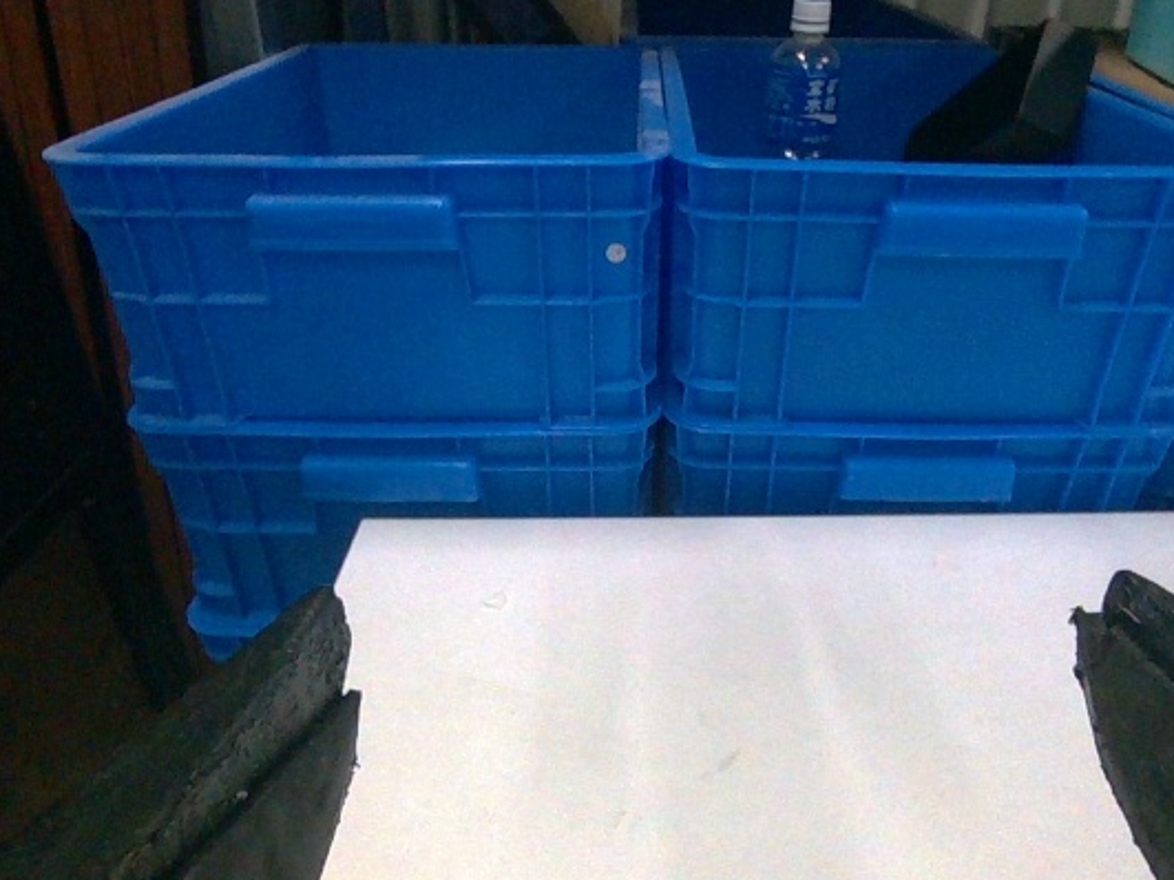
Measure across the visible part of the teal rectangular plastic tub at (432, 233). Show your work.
Actual span ≈ 29.4 cm
Opposite edges: (84, 229), (656, 236)
Apparent span = √((656 − 84)² + (236 − 229)²) = 572 px
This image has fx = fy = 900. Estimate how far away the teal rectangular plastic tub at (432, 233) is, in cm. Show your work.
Distance = focal length × actual span ÷ apparent span = 900 × 29.4 ÷ 572 = 46.3 cm
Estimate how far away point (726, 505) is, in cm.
55.1
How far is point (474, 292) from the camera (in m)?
0.470
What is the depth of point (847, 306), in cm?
48.2
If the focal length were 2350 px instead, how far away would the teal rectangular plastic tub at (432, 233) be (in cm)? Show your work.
Distance = focal length × actual span ÷ apparent span = 2350 × 29.4 ÷ 572 = 120.8 cm
